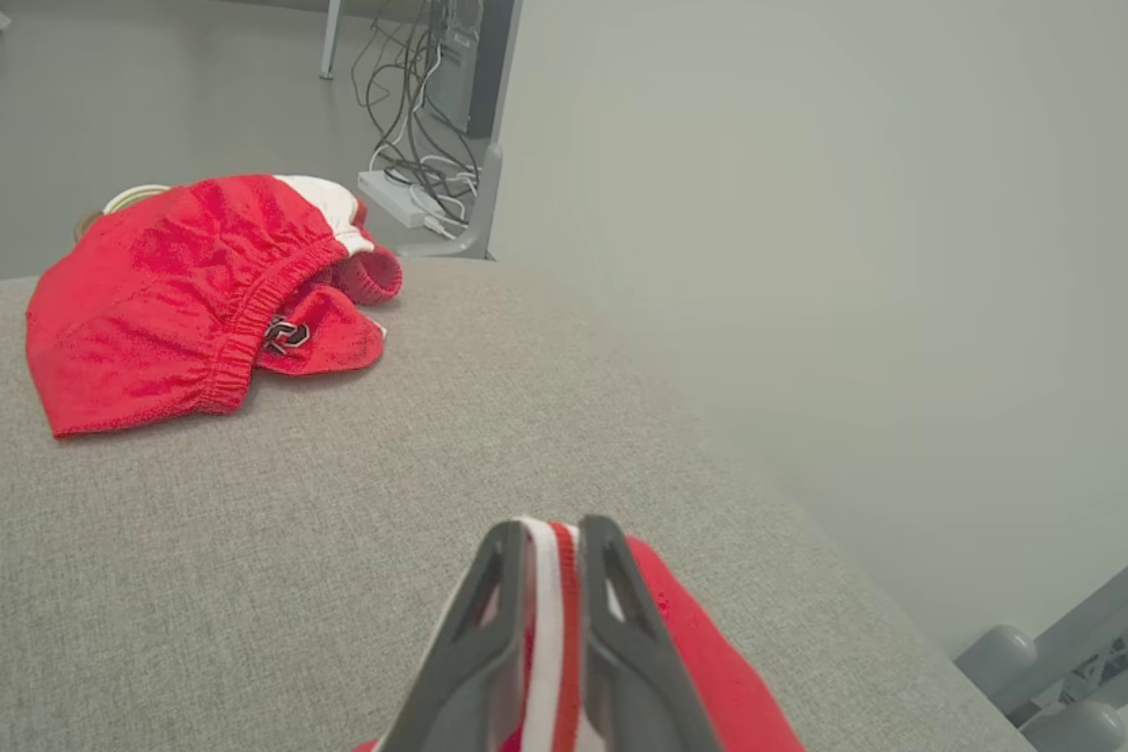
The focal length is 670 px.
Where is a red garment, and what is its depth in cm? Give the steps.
Position in the image: (210, 282)
Opposite edges: (29, 358), (373, 241)
Apparent size = √((373 − 29)² + (358 − 241)²) = 363 px
Actual size ≈ 17.4 cm
Depth = focal length × actual size ÷ apparent size = 670 × 17.4 ÷ 363 = 32.1 cm
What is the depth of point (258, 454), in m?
0.29
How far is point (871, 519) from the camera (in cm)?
59.1
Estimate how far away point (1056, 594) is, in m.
0.47
